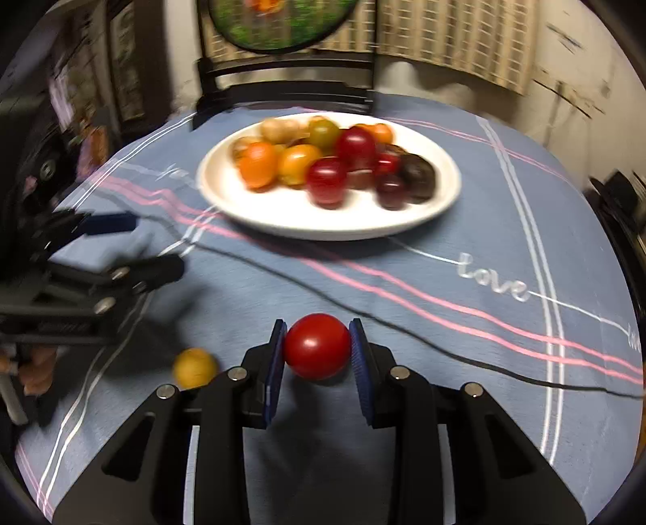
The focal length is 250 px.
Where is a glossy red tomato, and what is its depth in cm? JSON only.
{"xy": [317, 343], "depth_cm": 10.4}
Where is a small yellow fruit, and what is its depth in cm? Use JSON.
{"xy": [194, 367], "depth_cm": 10.9}
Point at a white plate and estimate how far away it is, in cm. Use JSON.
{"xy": [286, 212], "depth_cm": 20.4}
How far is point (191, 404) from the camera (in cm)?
6.6
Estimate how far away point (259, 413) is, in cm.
6.5
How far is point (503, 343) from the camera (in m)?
0.125
